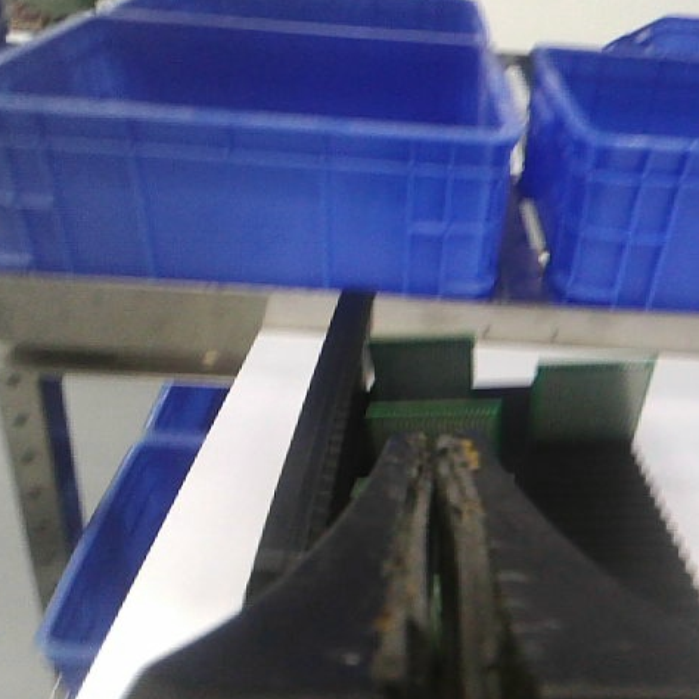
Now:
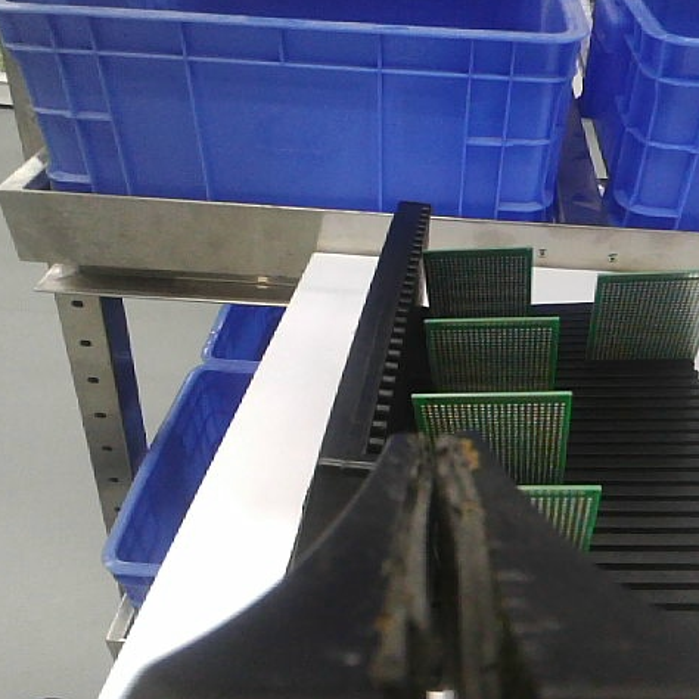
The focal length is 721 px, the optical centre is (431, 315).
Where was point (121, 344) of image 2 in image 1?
[58, 425]
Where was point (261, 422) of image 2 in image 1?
[200, 513]
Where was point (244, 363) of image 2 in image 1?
[188, 438]
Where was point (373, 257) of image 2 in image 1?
[318, 337]
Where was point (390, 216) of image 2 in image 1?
[334, 301]
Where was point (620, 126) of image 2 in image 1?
[556, 212]
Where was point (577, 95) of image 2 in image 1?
[516, 180]
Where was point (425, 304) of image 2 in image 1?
[368, 388]
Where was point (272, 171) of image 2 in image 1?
[218, 253]
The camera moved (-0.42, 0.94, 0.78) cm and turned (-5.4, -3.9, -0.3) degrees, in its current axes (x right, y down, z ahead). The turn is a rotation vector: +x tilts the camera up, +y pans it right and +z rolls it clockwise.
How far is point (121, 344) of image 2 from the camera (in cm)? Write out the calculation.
In image 1: (58, 425)
Lens distortion: small
Without the rotation = (58, 425) rotated by (5.4, 3.9, 0.3) degrees = (121, 352)
Shift in y = 352 − 344 = 8 px, too small to triangulate
Estimated depth ≈ 83.3 cm
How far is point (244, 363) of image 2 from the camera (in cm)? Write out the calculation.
In image 1: (188, 438)
Lens distortion: small
Without the rotation = (188, 438) rotated by (5.4, 3.9, 0.3) degrees = (243, 366)
Shift in y = 366 − 363 = 3 px, too small to triangulate
Estimated depth ≈ 101.4 cm
